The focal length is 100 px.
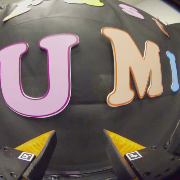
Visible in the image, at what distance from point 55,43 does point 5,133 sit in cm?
50.0

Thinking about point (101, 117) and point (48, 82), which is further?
point (101, 117)

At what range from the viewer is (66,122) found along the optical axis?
31.7 cm

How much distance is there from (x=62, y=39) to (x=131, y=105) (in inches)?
15.07

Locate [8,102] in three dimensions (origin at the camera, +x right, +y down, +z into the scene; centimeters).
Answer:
(-31.3, 5.4, 27.0)

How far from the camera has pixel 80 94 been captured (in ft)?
1.04

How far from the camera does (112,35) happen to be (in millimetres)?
299

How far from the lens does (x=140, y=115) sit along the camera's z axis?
1.228 feet

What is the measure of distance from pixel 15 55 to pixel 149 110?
637mm

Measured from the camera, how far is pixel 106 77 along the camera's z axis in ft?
1.07

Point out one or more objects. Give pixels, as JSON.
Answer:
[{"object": "pale ceiling", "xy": [150, 5]}, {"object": "washer", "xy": [80, 179]}]

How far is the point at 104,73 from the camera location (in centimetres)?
32.3

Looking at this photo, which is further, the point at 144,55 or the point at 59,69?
the point at 144,55

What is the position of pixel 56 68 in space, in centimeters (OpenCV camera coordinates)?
(-10.5, -8.0, 28.7)

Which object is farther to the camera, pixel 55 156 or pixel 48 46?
pixel 55 156

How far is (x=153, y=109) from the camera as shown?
15.27 inches

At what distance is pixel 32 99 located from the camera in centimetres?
28.8

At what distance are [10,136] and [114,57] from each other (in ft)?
1.91
